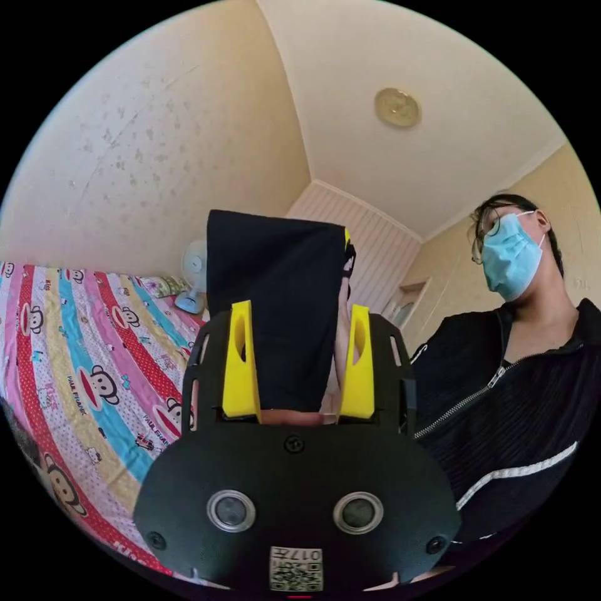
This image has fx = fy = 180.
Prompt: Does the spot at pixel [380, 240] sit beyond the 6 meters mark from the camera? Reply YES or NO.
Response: NO

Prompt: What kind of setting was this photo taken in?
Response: It was taken indoors, in a room with a bed and patterned beige walls.

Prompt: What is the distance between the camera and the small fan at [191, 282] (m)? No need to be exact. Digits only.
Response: 1.4

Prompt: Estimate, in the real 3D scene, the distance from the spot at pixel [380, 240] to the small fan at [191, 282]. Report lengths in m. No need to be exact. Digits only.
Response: 2.8

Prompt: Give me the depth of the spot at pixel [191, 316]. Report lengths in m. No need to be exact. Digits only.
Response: 1.3

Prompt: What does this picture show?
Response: A black gripper with yellow jaws is in front of a dark piece of fabric, with a person in a face mask on the right and a colorful patterned bedspread on the left.

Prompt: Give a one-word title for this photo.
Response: Bedroom

